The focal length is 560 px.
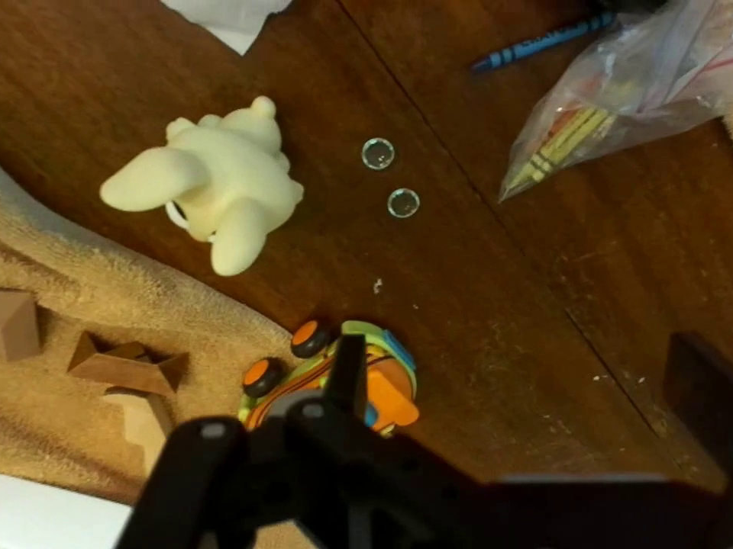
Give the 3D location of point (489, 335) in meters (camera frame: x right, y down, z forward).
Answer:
(0.089, 0.045, 0.399)

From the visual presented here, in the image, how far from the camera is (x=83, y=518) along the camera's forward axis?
14.39 inches

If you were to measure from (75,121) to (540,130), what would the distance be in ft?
0.831

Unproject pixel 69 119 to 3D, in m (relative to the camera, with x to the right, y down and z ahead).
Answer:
(-0.156, -0.083, 0.313)

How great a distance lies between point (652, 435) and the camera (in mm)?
460

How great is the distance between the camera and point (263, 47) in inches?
11.89

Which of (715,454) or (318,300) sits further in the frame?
(318,300)

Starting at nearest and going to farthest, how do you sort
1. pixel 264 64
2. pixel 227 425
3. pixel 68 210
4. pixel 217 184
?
pixel 227 425, pixel 217 184, pixel 264 64, pixel 68 210

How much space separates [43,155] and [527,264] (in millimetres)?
296

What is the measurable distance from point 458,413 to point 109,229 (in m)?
0.273

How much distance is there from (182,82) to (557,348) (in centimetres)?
30.5

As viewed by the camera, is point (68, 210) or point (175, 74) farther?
point (68, 210)

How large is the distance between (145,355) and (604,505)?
1.061 ft

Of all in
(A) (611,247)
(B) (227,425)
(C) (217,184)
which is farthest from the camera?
(A) (611,247)

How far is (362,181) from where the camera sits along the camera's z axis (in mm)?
339

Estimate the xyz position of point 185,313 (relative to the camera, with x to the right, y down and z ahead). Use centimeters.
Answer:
(-10.5, 2.3, 34.0)

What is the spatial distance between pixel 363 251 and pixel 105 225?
15.1 centimetres

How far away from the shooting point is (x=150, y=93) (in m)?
0.309

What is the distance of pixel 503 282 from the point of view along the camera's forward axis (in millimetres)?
380

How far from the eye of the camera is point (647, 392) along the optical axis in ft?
1.430

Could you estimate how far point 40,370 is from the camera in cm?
36.6

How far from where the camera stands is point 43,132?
1.036ft

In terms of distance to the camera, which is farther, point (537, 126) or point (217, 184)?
point (537, 126)
